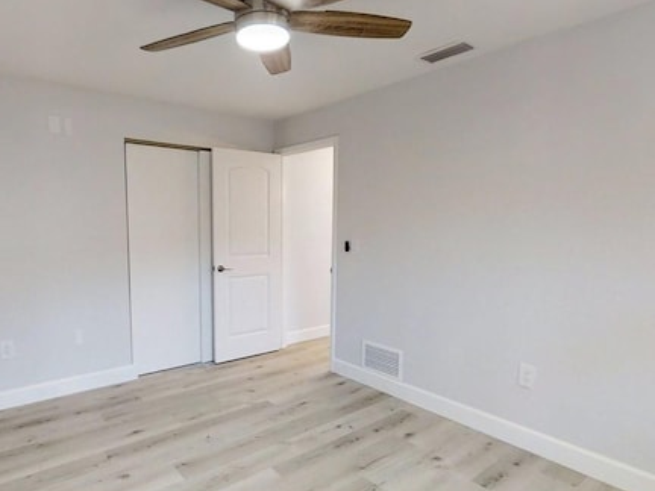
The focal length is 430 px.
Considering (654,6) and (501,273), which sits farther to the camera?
(501,273)

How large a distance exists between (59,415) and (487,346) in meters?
2.86

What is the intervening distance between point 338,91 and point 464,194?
1.26m

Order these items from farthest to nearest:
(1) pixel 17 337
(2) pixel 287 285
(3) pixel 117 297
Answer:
(2) pixel 287 285
(3) pixel 117 297
(1) pixel 17 337

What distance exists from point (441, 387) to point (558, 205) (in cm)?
137

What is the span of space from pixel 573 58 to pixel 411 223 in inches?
50.1

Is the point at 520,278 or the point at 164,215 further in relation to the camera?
the point at 164,215

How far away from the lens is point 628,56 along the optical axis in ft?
7.53

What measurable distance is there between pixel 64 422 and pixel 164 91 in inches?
97.7

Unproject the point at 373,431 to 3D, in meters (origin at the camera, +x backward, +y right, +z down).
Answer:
(-2.73, 0.28, 1.18)

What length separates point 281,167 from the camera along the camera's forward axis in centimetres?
423

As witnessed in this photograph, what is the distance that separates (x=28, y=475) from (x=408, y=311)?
101 inches

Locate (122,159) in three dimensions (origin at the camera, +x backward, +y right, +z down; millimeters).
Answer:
(-3216, -1644, -680)

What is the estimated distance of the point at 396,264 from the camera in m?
3.27

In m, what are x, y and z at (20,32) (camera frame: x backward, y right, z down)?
(-2.08, -1.62, -1.12)

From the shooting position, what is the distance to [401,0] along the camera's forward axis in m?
2.07

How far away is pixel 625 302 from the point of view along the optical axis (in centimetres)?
231

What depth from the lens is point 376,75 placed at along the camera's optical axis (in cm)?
305

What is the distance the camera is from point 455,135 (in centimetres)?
293

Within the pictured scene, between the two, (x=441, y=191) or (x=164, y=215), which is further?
(x=164, y=215)

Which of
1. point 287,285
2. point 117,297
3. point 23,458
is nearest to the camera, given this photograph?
point 23,458

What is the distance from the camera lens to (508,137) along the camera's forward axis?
2.69m

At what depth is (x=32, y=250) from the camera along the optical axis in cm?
277
